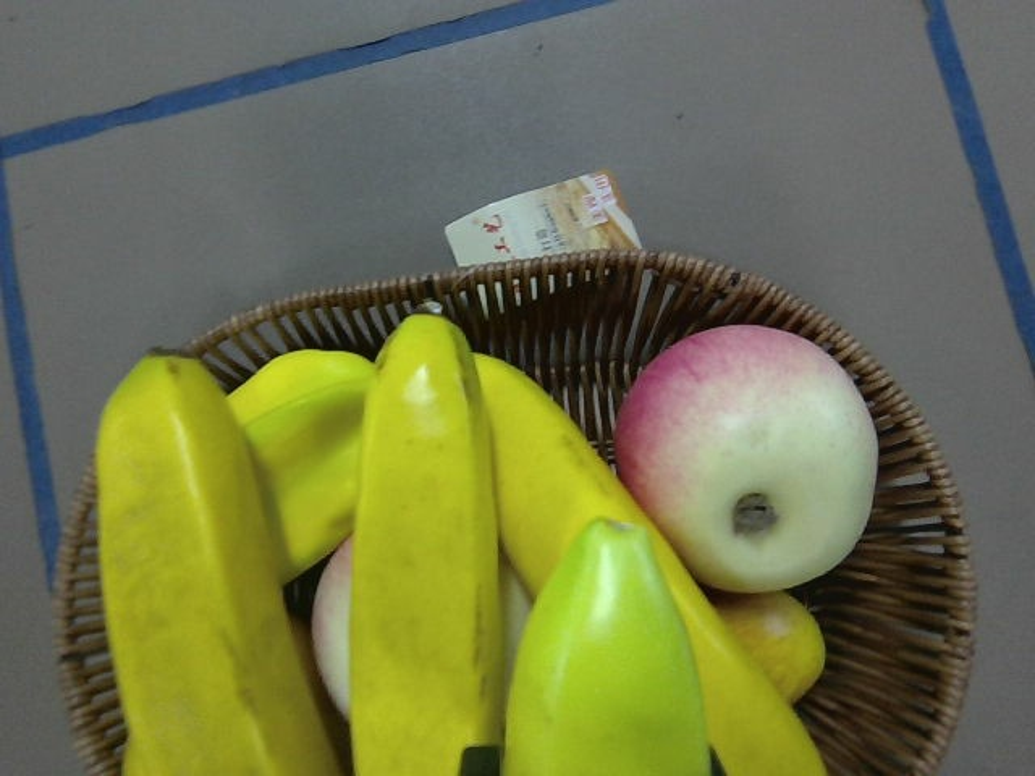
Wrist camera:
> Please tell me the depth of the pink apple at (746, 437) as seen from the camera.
0.209 m
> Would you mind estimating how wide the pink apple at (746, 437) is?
0.071 m
